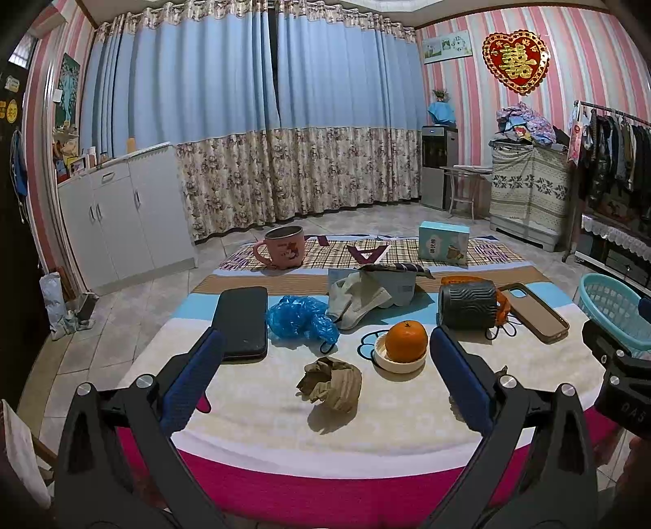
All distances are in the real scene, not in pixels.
The spot at pixel <317, 104> and the spot at pixel <322, 242> sit about 224 cm from each other.
The spot at pixel <153, 132> and the spot at pixel <200, 216> sit about 92 cm from each other.
The spot at pixel <313, 208> and the spot at pixel <440, 429> sit about 260 cm from each other.
Looking through the camera, the spot at pixel <317, 104> is about 223 cm away.
The range from the camera to the spot at pixel <440, 429> is 17 cm.
The spot at pixel <313, 208> is at a depth of 267 cm.
Comparing how far the spot at pixel <200, 216> and the spot at pixel <119, 240> are from the camera, the nearer is the spot at pixel <119, 240>.
